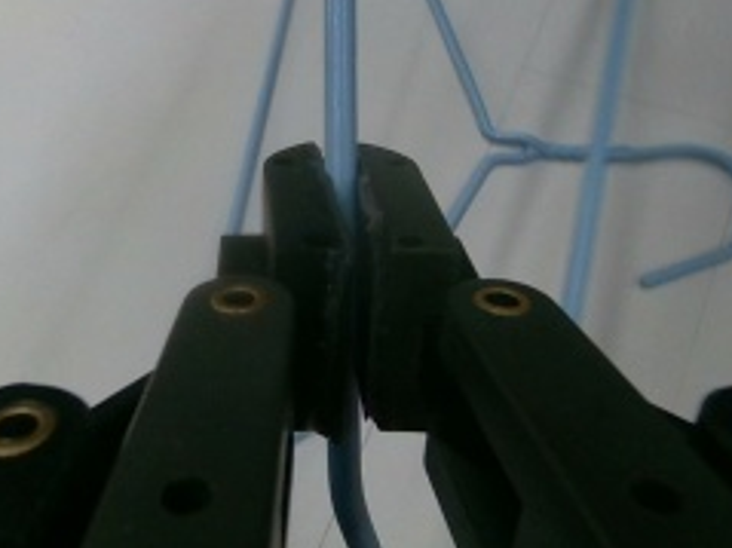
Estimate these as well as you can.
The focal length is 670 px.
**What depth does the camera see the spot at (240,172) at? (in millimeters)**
Depth: 282 mm.

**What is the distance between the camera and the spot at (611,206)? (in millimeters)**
Close to 268 mm.

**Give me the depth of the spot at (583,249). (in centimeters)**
About 26.2 cm.

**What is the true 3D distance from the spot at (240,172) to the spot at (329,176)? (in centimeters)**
That's roughly 18.2 cm.

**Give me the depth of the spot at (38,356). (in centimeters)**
I'd estimate 25.7 cm.

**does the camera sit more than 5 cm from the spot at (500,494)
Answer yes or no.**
Yes.

